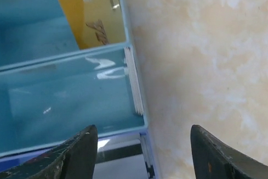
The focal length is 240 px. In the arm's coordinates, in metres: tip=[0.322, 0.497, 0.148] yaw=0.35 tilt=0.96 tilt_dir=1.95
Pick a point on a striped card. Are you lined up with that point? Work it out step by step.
Striped card: at (123, 166)
Where the gripper would land, going straight down: (147, 127)
Error right in the picture ≈ -0.032 m
Error up in the picture ≈ -0.047 m
Picture right, in the arm's axes = (cos(yaw), sin(yaw)) = (cos(0.35), sin(0.35)) = (0.939, 0.343)
Picture up, in the arm's axes = (-sin(yaw), cos(yaw)) = (-0.343, 0.939)
Move = error right × picture right + error up × picture up = -0.032 × (0.939, 0.343) + (-0.047) × (-0.343, 0.939) = (-0.014, -0.055) m
Goal = tip + move = (0.322, 0.497) + (-0.014, -0.055) = (0.308, 0.442) m
Distance to move = √((-0.014)² + (-0.055)²) = 0.057 m
Lined up (within 0.02 m)? 0.057 ≥ 0.02, so no
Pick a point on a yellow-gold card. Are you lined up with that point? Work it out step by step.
Yellow-gold card: at (94, 12)
Where the gripper would land, going straight down: (147, 127)
Error right in the picture ≈ -0.053 m
Error up in the picture ≈ 0.109 m
Picture right, in the arm's axes = (cos(yaw), sin(yaw)) = (cos(0.35), sin(0.35)) = (0.939, 0.343)
Picture up, in the arm's axes = (-sin(yaw), cos(yaw)) = (-0.343, 0.939)
Move = error right × picture right + error up × picture up = -0.053 × (0.939, 0.343) + 0.109 × (-0.343, 0.939) = (-0.087, 0.084) m
Goal = tip + move = (0.322, 0.497) + (-0.087, 0.084) = (0.235, 0.581) m
Distance to move = √((-0.087)² + 0.084²) = 0.121 m
Lined up (within 0.02 m)? 0.121 ≥ 0.02, so no
